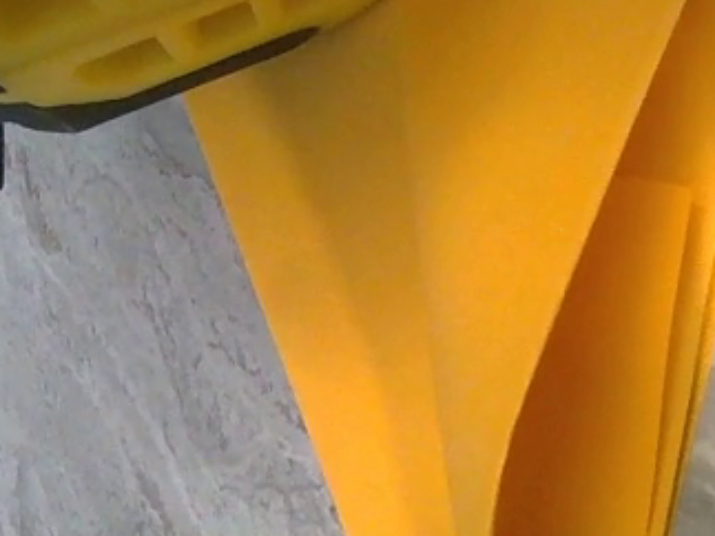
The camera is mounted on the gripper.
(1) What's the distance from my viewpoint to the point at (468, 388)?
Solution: approx. 9.9 centimeters
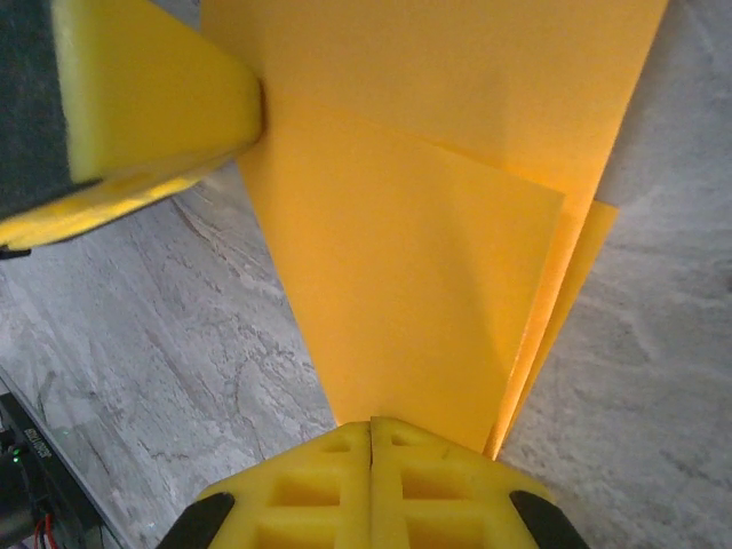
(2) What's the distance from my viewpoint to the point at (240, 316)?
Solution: approx. 12.2 centimeters
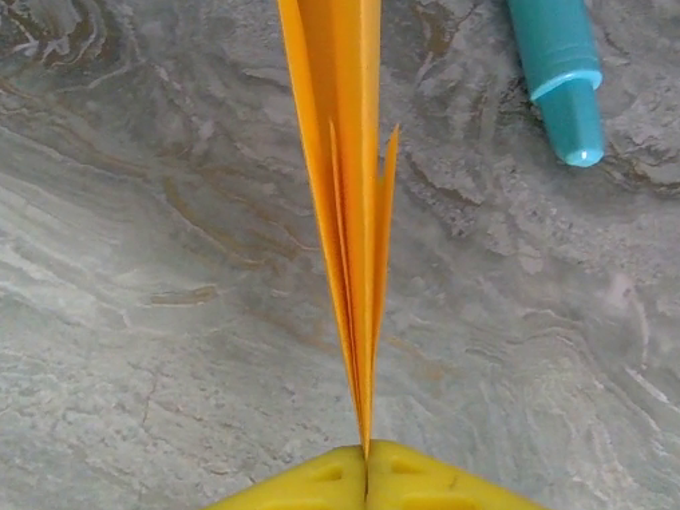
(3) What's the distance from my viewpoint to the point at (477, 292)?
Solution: approx. 22.5 centimeters
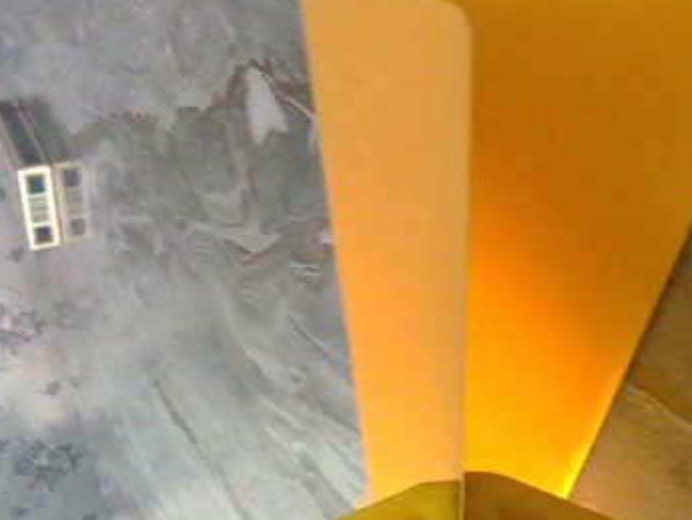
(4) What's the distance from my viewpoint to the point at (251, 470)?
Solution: approx. 27.4 centimeters
